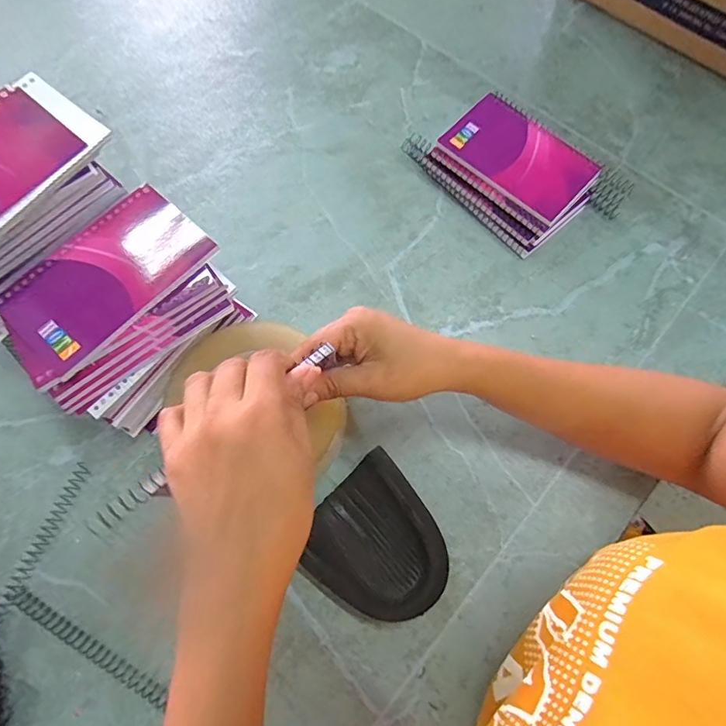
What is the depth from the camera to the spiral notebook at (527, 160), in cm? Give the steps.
Opposite edges: (459, 119), (577, 200)
Actual span across the line of sight ≈ 12.8 cm
Span in the image = √((577 − 459)² + (200 − 119)²) = 143 px
Focal length ≈ 490 px
Distance from the camera = focal length × actual span ÷ span in the image = 490 × 12.8 ÷ 143 = 43.9 cm
